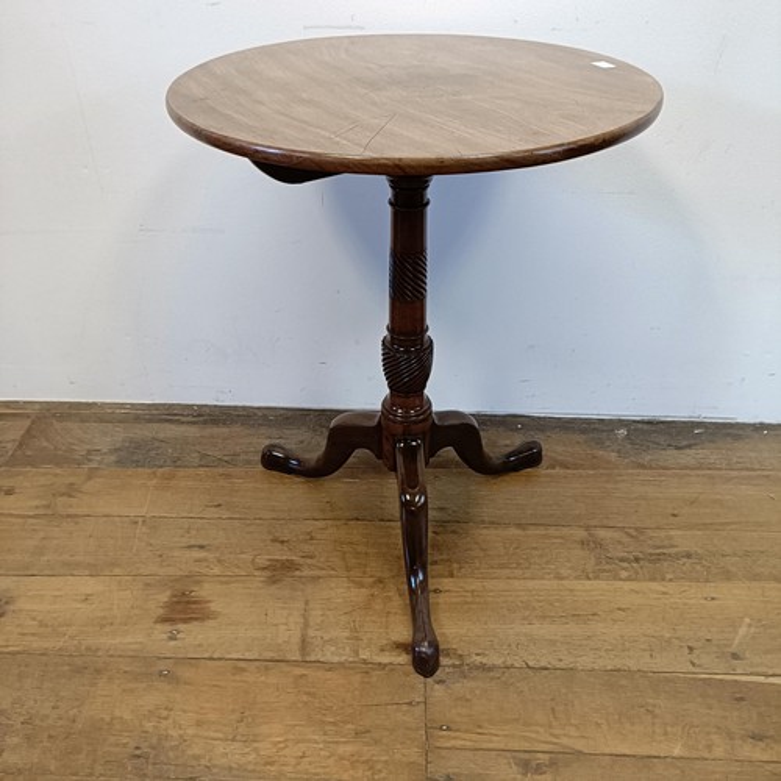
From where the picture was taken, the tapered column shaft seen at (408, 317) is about 172.8 centimeters away.
